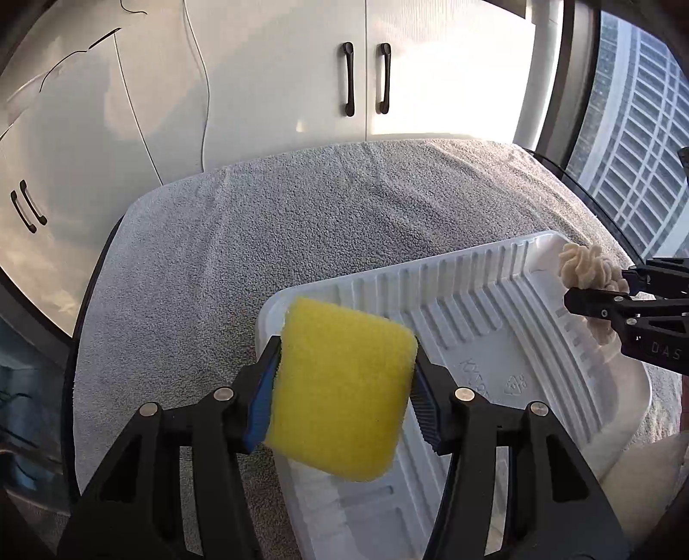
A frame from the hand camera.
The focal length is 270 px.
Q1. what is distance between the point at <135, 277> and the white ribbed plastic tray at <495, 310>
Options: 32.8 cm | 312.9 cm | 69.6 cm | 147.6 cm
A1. 32.8 cm

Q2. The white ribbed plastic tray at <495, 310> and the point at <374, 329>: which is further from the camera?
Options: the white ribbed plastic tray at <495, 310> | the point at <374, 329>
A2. the white ribbed plastic tray at <495, 310>

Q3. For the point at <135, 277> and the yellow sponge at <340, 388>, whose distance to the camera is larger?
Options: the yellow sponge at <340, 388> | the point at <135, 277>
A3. the point at <135, 277>

